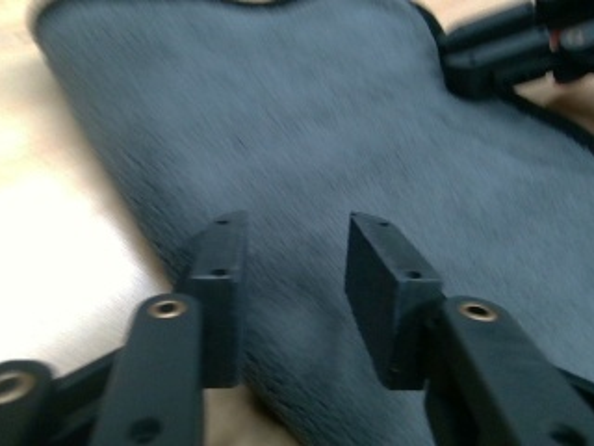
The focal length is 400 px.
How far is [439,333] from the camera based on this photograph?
70 millimetres

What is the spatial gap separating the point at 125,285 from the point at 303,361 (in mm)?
55

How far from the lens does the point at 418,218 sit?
0.451 feet

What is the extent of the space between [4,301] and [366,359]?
9.2 centimetres

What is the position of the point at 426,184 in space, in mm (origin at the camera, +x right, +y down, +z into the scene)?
(46, -14, 150)

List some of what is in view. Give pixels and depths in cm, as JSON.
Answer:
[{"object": "cloth", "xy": [331, 119], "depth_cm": 15.4}]

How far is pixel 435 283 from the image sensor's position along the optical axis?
0.074m

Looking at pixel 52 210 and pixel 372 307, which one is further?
pixel 52 210

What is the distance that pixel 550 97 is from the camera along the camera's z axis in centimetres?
23.2

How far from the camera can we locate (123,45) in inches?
4.81

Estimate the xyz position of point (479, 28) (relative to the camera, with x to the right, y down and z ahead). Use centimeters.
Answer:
(8.4, -9.0, 19.3)

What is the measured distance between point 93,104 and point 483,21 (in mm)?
180

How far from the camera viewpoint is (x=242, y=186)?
0.113 metres

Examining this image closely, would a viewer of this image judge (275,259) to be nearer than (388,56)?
Yes

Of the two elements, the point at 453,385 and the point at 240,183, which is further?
the point at 240,183

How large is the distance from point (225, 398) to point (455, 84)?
16.7 centimetres

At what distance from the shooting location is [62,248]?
0.109 metres

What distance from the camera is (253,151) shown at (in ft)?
0.410
